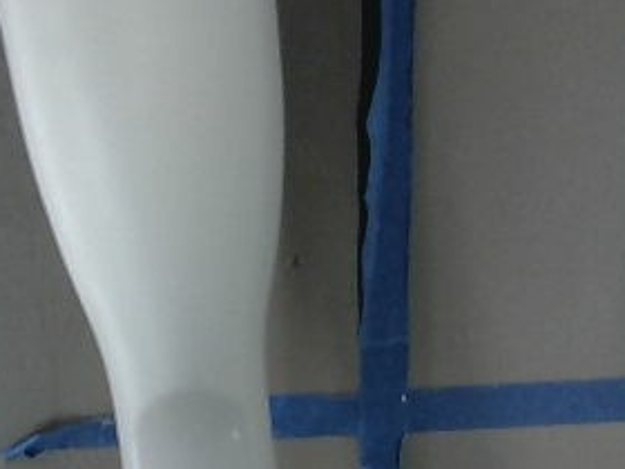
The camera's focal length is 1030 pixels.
Point (x=10, y=43) vs point (x=353, y=420): is the first one farther from the camera? -> No
What's the length of the vector from point (x=353, y=420) to point (x=242, y=141)? Answer in centimetres. Digits only. -> 9.1
How far does the camera sit from point (x=552, y=420)? Answer in centimetres. Digits only. -> 22.2
Which is closer: point (x=315, y=45), point (x=619, y=447)? -> point (x=315, y=45)
Please report the distance between the lens and point (x=465, y=405). Answer in centimetres. Digits only. -> 21.8
How far back from the lens is point (x=242, y=141)? Answer in centimetres. Digits only. -> 14.3
